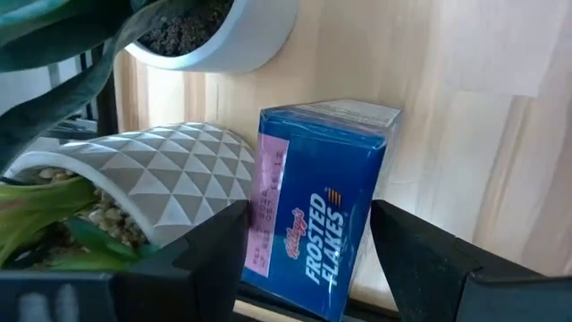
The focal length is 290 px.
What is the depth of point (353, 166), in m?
0.08
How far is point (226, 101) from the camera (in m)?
0.22
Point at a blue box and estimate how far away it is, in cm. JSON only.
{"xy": [323, 139], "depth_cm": 8.6}
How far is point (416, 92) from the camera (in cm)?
18.0
